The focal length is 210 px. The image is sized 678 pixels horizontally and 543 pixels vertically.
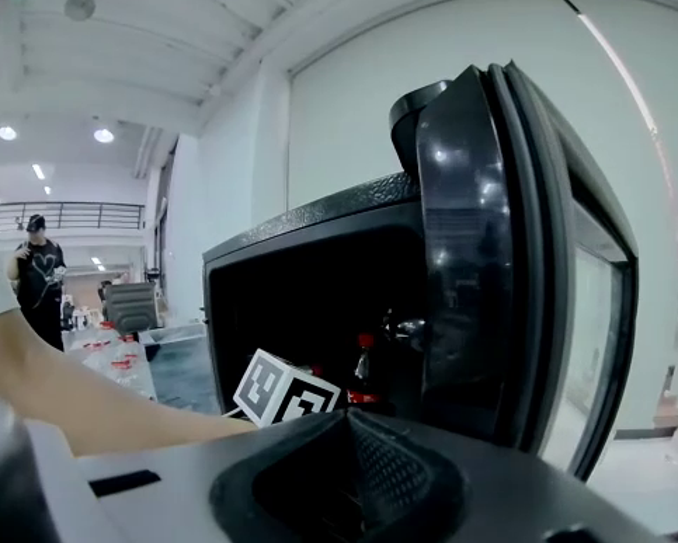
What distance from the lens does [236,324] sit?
31.1 centimetres

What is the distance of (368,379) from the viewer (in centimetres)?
27.8

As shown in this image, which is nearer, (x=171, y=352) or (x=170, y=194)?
(x=171, y=352)

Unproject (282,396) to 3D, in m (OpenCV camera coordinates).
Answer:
(-0.053, 0.112, 0.169)

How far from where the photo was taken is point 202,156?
160.7cm

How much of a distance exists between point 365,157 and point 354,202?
908 mm

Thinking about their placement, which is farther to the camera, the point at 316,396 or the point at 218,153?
the point at 218,153

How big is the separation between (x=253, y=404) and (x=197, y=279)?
1.708 metres

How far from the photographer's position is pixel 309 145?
1.124 m

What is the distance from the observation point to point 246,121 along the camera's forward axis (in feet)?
3.825

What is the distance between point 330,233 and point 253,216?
3.391ft

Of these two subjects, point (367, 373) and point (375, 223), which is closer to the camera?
point (375, 223)

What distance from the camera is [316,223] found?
0.518 feet

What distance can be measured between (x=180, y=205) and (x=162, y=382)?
6.501 ft

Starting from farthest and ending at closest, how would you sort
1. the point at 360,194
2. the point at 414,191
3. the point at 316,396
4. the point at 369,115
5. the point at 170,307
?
the point at 170,307
the point at 369,115
the point at 316,396
the point at 360,194
the point at 414,191

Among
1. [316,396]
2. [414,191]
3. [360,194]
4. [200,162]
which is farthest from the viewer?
[200,162]

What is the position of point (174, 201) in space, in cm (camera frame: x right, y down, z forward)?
(-188.4, -85.8, 211.4)

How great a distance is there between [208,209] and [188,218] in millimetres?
514

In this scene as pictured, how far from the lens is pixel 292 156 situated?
1.205 metres

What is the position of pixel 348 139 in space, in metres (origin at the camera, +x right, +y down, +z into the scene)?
(0.041, -0.641, 0.965)

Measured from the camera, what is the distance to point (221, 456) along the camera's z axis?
52mm

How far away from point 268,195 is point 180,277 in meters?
1.462

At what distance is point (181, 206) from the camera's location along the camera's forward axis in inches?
74.73
